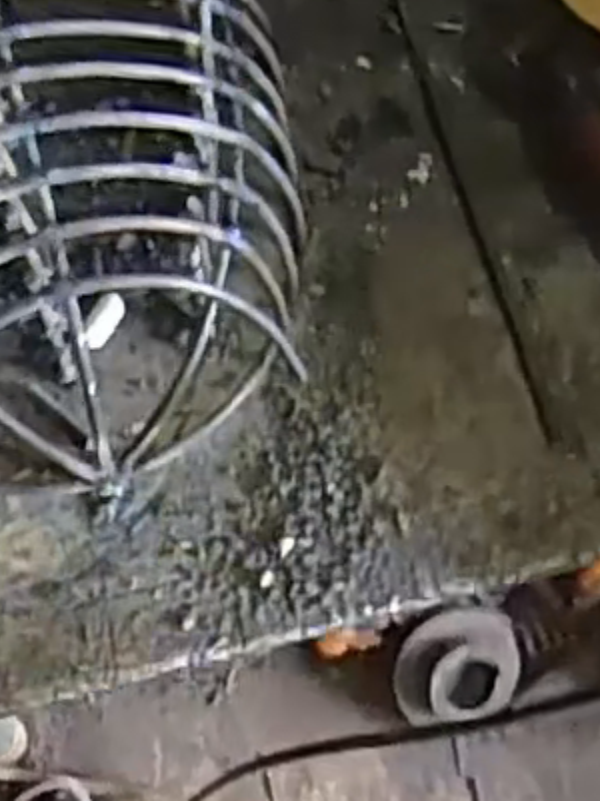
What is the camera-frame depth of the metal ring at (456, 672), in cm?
120.2
